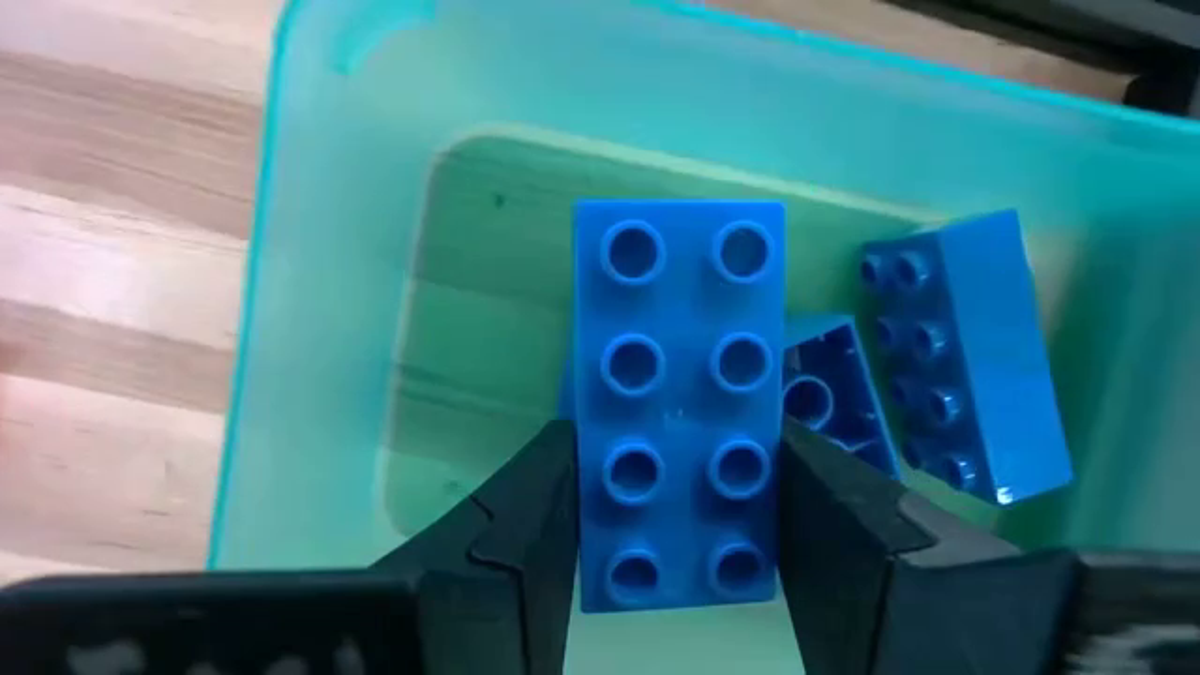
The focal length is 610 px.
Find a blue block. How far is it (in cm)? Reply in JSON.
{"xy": [677, 405], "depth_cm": 9.0}
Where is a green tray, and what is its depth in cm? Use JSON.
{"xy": [321, 244], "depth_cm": 14.6}
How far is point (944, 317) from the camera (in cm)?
13.9
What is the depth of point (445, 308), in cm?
15.7
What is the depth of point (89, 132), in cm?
14.6
